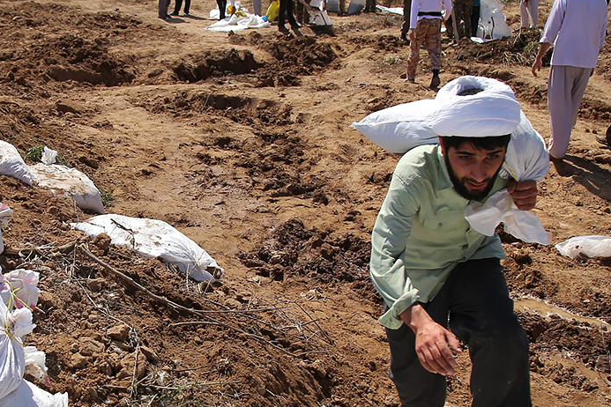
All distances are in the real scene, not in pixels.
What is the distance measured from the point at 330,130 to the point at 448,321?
423 cm

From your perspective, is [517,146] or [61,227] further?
[61,227]

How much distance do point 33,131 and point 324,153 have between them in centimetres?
265

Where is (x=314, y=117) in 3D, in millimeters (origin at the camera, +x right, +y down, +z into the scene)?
(94, -948, 6807)

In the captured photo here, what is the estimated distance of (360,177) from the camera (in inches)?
220

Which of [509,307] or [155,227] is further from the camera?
[155,227]

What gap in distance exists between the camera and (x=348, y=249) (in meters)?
4.45

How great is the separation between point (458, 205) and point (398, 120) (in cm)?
50

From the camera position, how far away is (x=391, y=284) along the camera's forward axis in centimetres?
191

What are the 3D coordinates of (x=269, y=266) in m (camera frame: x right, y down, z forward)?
(-0.24, 0.43, 4.10)

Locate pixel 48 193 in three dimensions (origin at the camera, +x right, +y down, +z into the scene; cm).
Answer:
(-160, -6, 375)

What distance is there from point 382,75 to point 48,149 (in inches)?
194

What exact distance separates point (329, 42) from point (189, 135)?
4.46 meters

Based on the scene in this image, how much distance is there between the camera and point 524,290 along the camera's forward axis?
4091mm

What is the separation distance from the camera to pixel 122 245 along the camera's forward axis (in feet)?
10.9

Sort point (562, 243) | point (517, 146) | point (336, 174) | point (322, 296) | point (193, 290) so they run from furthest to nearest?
1. point (336, 174)
2. point (562, 243)
3. point (322, 296)
4. point (193, 290)
5. point (517, 146)

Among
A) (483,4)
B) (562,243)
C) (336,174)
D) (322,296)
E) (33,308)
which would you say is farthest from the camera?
(483,4)

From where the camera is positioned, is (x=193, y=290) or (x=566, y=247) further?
(x=566, y=247)

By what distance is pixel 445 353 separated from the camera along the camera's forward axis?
170 centimetres

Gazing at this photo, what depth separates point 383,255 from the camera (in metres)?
1.98

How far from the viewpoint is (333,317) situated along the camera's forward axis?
3586mm

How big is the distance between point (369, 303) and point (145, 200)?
206 cm

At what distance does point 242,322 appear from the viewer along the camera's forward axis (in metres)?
3.04
